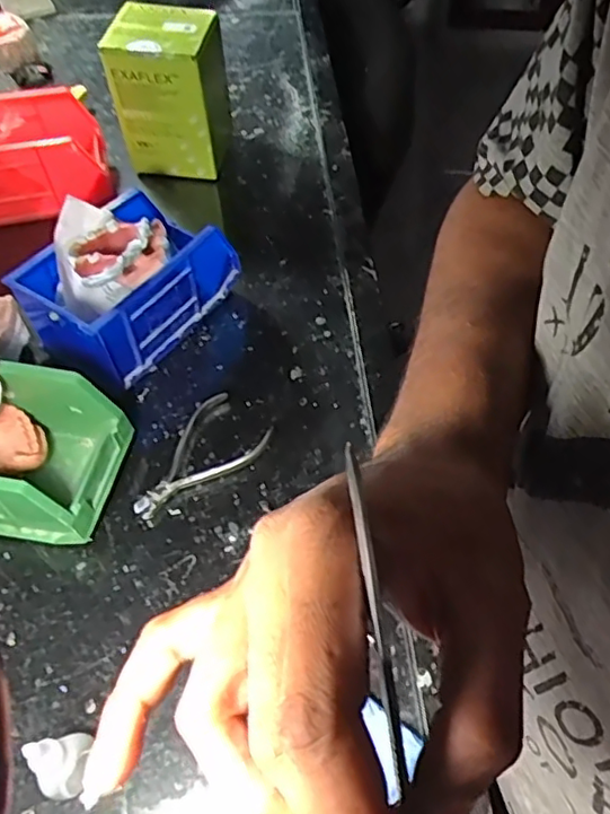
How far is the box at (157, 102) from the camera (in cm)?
72.5
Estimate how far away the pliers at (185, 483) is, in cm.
53.1
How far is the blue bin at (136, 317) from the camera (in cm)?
59.5
